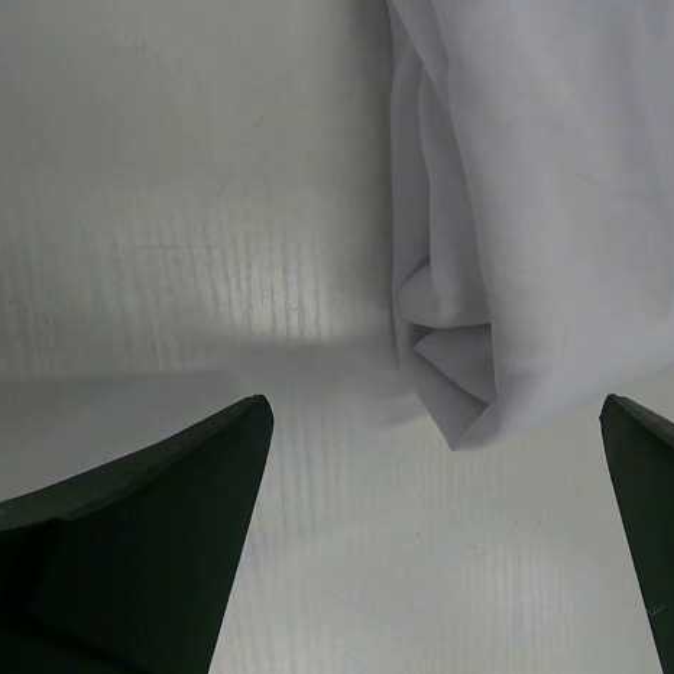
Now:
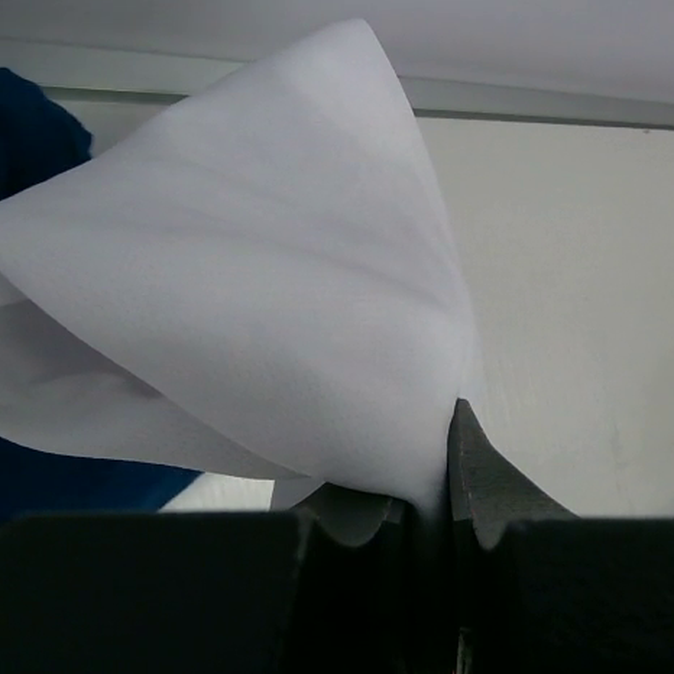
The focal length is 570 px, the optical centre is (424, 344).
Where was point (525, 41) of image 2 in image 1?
out of view
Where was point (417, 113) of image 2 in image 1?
out of view
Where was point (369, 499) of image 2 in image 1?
on the gripper
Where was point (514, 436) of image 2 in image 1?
out of view
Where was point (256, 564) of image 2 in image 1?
on the gripper
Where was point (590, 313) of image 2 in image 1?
out of view
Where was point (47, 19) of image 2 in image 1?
out of view
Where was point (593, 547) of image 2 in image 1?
on the gripper
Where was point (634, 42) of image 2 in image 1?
out of view
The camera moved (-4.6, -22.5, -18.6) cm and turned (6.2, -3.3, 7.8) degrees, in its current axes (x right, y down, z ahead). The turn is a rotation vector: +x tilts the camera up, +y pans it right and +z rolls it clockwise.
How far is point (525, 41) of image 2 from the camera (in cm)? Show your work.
Same point in image 1: out of view, so can't triangulate
Depth by eye ≈ 37.3 cm
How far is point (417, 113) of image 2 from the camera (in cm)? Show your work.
Same point in image 1: out of view, so can't triangulate
Depth by eye ≈ 39.3 cm
